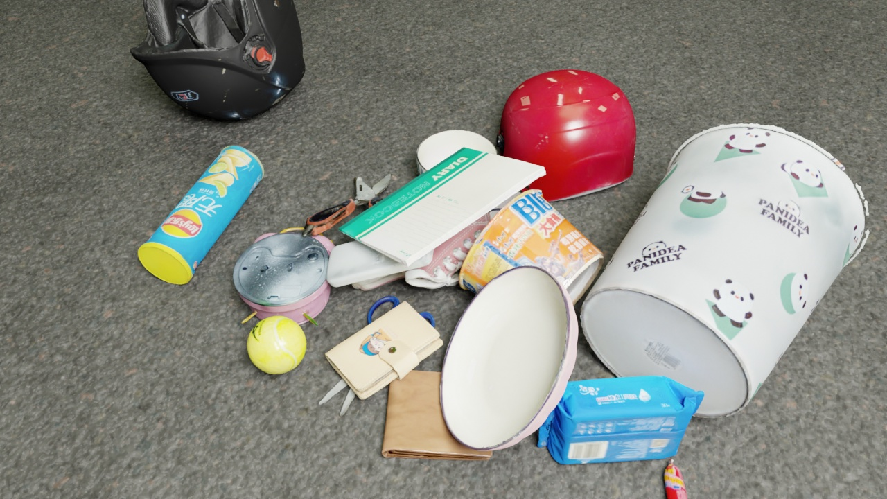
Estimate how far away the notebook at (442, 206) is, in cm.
75.0
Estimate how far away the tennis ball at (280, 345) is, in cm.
72.1
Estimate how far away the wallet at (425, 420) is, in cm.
68.8
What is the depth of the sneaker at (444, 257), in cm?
78.7
